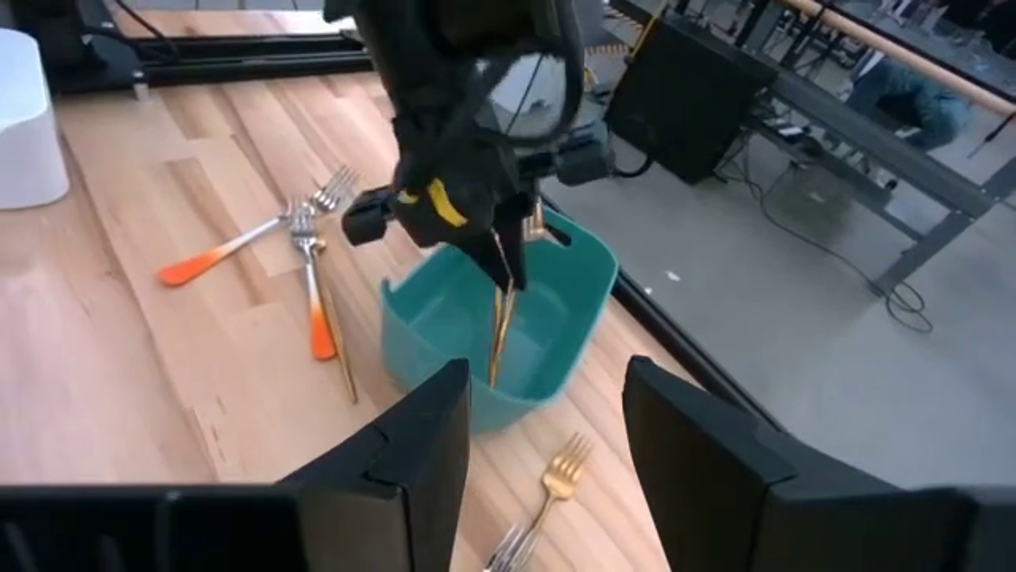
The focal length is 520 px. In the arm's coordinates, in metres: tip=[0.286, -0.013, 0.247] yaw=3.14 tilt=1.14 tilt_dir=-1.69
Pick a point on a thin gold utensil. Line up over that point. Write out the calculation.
Thin gold utensil: at (504, 324)
Where the gripper would land: below the picture
Gap right in the picture ≈ 0.048 m
Gap up in the picture ≈ 0.213 m
Picture right, in the arm's axes = (cos(yaw), sin(yaw)) = (cos(3.14), sin(3.14)) = (-1.000, 0.002)
Picture up, in the arm's axes = (-sin(yaw), cos(yaw)) = (-0.002, -1.000)
Move = gap right × picture right + gap up × picture up = 0.048 × (-1.000, 0.002) + 0.213 × (-0.002, -1.000) = (-0.048, -0.213) m
Target = tip + move = (0.286, -0.013) + (-0.048, -0.213) = (0.238, -0.226) m
Distance to move = √((-0.048)² + (-0.213)²) = 0.218 m
Lined up before moving (within 0.02 m)? 0.218 ≥ 0.02, so no
